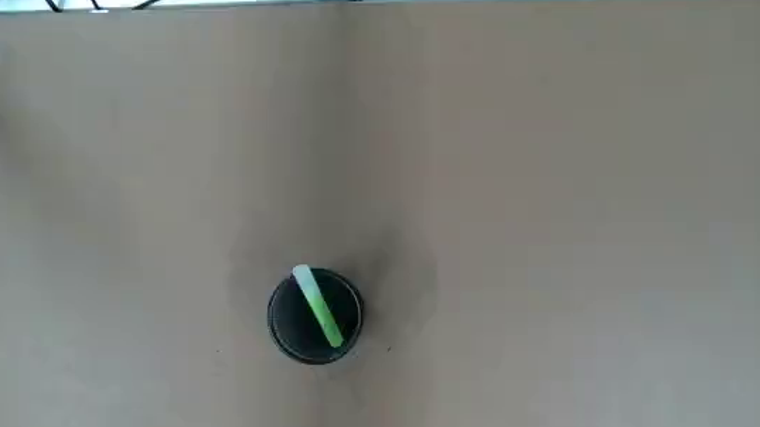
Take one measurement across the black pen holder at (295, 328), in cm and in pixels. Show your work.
Actual size: about 9.6 cm
Edge pixels: (268, 316), (363, 316)
Size in pixels = 363 - 268 = 95 px
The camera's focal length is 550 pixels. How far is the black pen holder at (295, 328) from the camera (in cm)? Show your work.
Distance from the camera = focal length * actual size / size in pixels = 550 * 9.6 / 95 = 55.6 cm
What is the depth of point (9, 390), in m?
0.625
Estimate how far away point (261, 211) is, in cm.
60.7
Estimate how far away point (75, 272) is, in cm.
62.0
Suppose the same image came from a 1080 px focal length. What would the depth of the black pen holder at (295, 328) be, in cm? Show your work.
Distance from the camera = focal length * actual size / size in pixels = 1080 * 9.6 / 95 = 109.1 cm
